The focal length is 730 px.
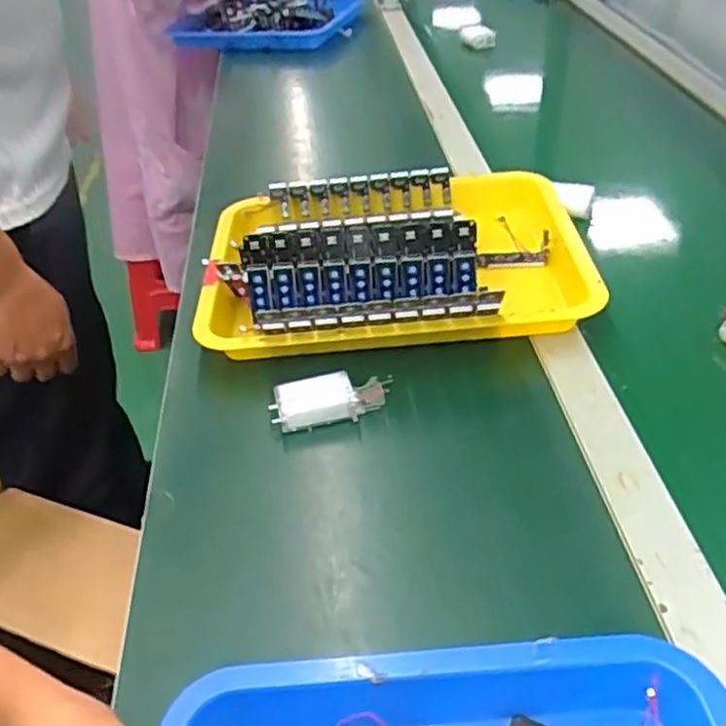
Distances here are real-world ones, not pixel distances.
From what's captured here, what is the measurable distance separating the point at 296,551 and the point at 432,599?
0.291ft

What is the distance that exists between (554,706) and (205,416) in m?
0.320

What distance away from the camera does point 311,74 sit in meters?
1.343

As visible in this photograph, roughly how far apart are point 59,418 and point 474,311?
739mm

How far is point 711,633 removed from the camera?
15.25 inches

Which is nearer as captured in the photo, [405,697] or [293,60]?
[405,697]

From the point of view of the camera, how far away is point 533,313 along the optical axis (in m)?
0.574

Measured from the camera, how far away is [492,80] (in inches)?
91.60

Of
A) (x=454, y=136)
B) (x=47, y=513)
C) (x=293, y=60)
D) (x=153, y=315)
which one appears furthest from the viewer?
(x=153, y=315)

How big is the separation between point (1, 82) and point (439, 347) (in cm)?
50.2

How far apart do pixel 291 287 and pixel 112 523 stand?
47.4cm

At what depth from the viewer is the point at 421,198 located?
2.548 ft

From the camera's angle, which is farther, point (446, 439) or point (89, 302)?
point (89, 302)

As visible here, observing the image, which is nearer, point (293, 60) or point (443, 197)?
point (443, 197)

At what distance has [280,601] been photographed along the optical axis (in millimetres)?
423

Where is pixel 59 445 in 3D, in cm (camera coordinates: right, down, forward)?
(-46.7, 12.8, 110.0)

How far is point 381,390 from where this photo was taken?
0.549m

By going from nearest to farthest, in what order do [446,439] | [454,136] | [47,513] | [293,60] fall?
[446,439]
[47,513]
[454,136]
[293,60]

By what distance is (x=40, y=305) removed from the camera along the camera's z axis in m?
0.673

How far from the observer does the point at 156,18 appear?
4.660 ft

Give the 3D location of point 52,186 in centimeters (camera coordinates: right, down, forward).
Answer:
(-32.3, -18.3, 75.6)

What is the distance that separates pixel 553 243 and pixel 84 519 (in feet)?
2.143

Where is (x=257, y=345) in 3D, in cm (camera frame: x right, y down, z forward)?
(-8.4, -1.4, 58.0)
